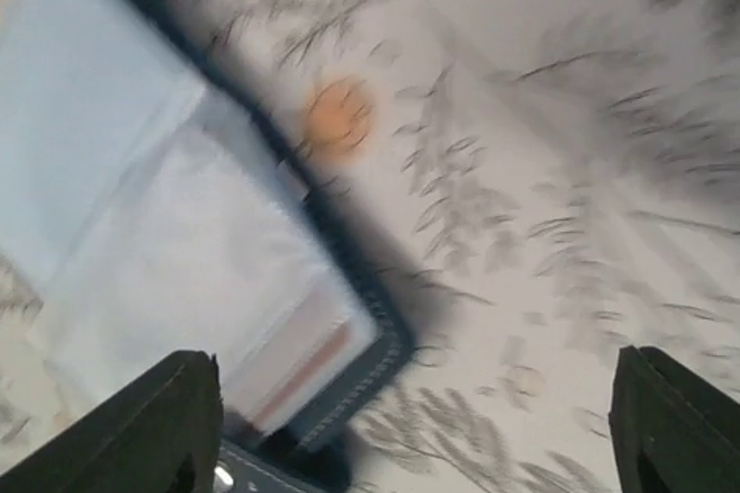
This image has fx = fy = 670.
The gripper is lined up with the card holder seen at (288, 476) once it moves 3.2 centimeters to the left and 6.7 centimeters down.
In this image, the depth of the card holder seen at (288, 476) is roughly 15.8 centimeters.
